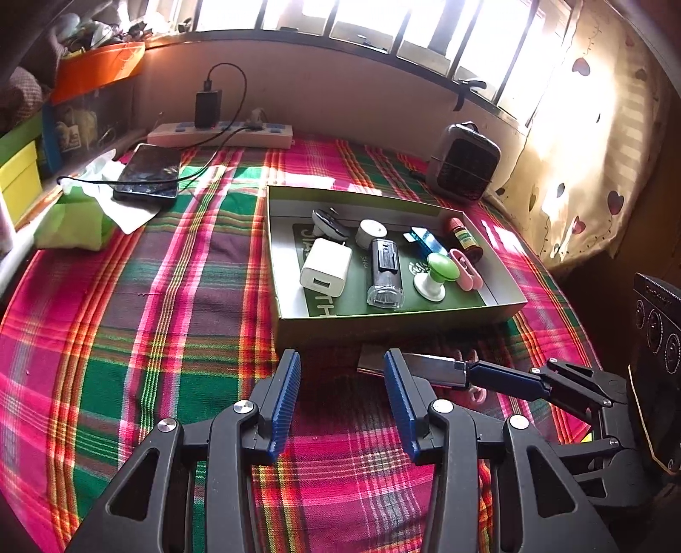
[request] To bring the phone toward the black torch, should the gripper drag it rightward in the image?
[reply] Yes.
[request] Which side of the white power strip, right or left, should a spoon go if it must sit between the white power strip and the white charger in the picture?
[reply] Right.
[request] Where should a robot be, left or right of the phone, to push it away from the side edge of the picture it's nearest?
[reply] Left.
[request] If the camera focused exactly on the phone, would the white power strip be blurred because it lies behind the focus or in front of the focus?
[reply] Behind the focus.
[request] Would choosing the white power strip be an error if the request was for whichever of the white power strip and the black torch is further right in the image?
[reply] Yes.
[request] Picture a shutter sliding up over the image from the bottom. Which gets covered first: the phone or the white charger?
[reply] The white charger.
